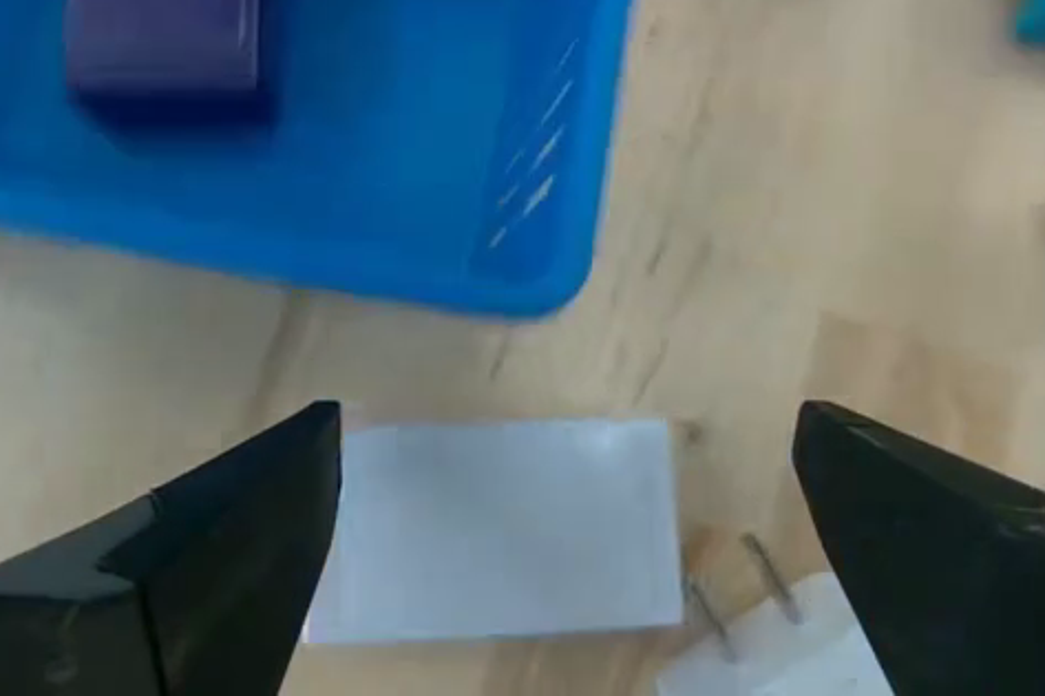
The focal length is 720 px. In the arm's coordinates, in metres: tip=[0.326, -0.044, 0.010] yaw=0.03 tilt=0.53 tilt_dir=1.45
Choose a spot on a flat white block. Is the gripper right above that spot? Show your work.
Flat white block: at (493, 549)
Going straight down, the gripper lands at: (551, 430)
Offset right in the image ≈ -0.012 m
Offset up in the image ≈ -0.022 m
Image right, in the arm's axes = (cos(yaw), sin(yaw)) = (cos(0.03), sin(0.03)) = (1.000, 0.030)
Image up, in the arm's axes = (-sin(yaw), cos(yaw)) = (-0.030, 1.000)
Move = offset right · image right + offset up · image up = -0.012 · (1.000, 0.030) + (-0.022) · (-0.030, 1.000) = (-0.011, -0.022) m
Target = tip + move = (0.326, -0.044) + (-0.011, -0.022) = (0.315, -0.066) m
Length of the move = √((-0.011)² + (-0.022)²) = 0.025 m
Lined up (within 0.02 m)? 0.025 ≥ 0.02, so no
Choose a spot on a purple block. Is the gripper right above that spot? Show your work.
Purple block: at (160, 1)
Going straight down, the gripper lands at: (551, 430)
Offset right in the image ≈ -0.073 m
Offset up in the image ≈ 0.076 m
Image right, in the arm's axes = (cos(yaw), sin(yaw)) = (cos(0.03), sin(0.03)) = (1.000, 0.030)
Image up, in the arm's axes = (-sin(yaw), cos(yaw)) = (-0.030, 1.000)
Move = offset right · image right + offset up · image up = -0.073 · (1.000, 0.030) + 0.076 · (-0.030, 1.000) = (-0.075, 0.074) m
Target = tip + move = (0.326, -0.044) + (-0.075, 0.074) = (0.251, 0.030) m
Length of the move = √((-0.075)² + 0.074²) = 0.105 m
Lined up (within 0.02 m)? 0.105 ≥ 0.02, so no
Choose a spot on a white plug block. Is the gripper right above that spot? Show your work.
White plug block: at (767, 641)
Going straight down, the gripper lands at: (551, 430)
Offset right in the image ≈ 0.035 m
Offset up in the image ≈ -0.036 m
Image right, in the arm's axes = (cos(yaw), sin(yaw)) = (cos(0.03), sin(0.03)) = (1.000, 0.030)
Image up, in the arm's axes = (-sin(yaw), cos(yaw)) = (-0.030, 1.000)
Move = offset right · image right + offset up · image up = 0.035 · (1.000, 0.030) + (-0.036) · (-0.030, 1.000) = (0.036, -0.035) m
Target = tip + move = (0.326, -0.044) + (0.036, -0.035) = (0.362, -0.079) m
Length of the move = √(0.036² + (-0.035)²) = 0.050 m
Lined up (within 0.02 m)? 0.050 ≥ 0.02, so no
